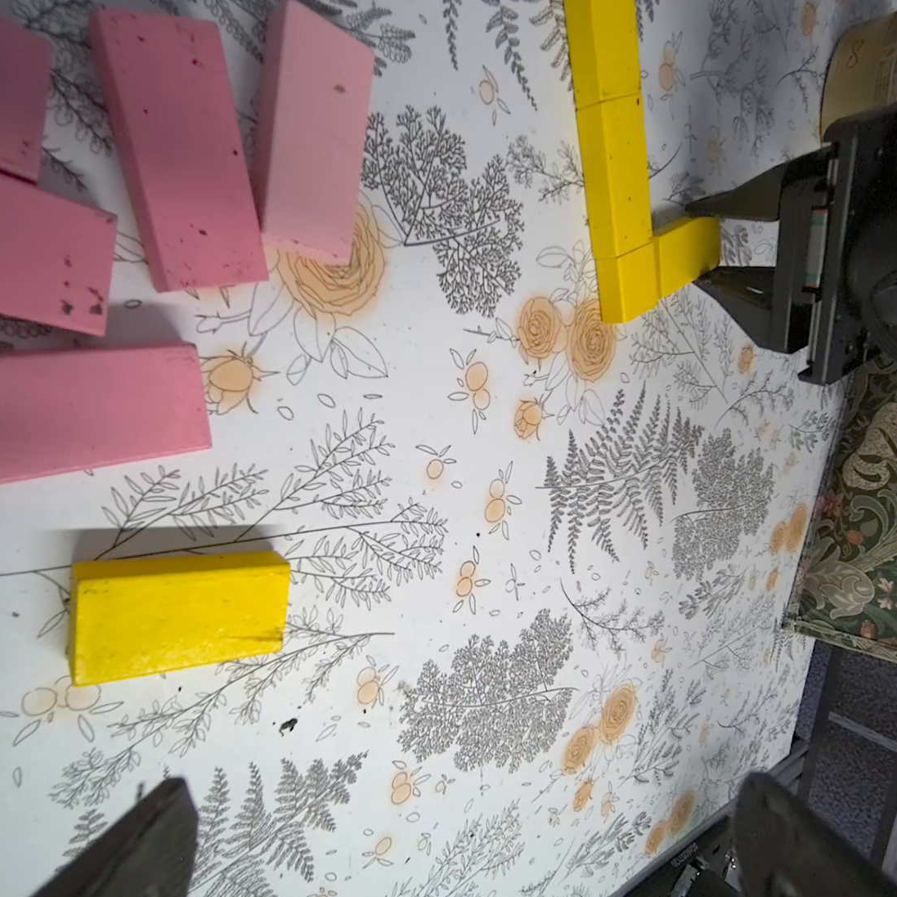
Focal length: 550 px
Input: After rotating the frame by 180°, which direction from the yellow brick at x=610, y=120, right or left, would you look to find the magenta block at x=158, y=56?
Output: right
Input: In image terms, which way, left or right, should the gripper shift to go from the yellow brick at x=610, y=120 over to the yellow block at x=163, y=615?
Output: left
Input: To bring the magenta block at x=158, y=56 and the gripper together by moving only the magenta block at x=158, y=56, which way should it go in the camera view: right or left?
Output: right
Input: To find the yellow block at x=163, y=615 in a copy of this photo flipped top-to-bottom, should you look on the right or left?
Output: left
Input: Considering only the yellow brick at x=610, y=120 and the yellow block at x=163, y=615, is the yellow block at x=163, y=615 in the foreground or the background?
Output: the foreground
